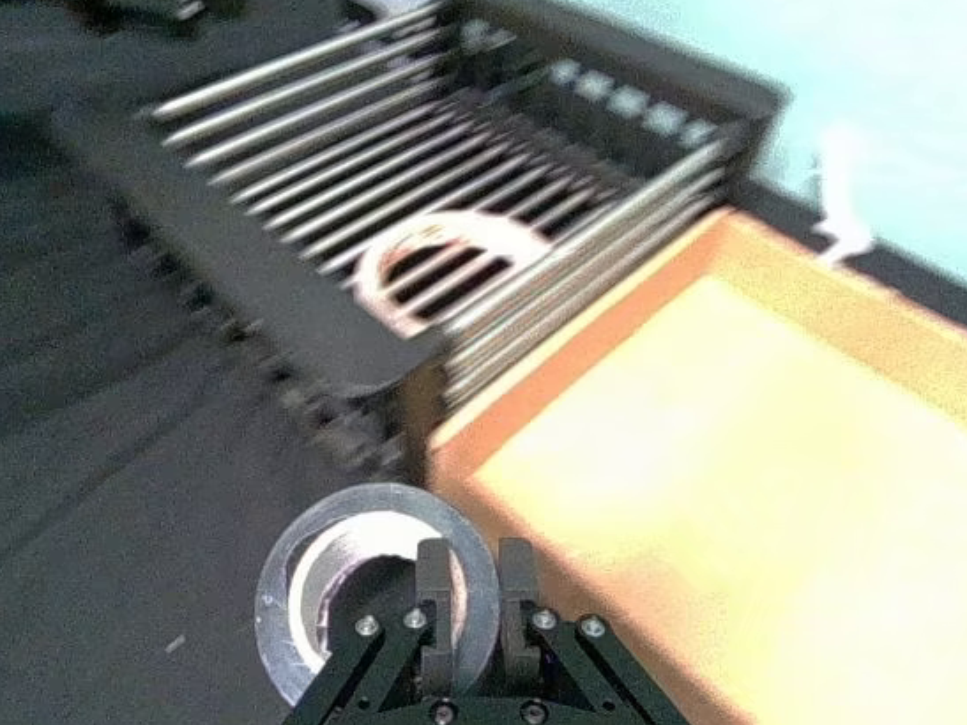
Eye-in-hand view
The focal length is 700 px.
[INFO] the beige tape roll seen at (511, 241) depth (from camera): 34.4 cm.
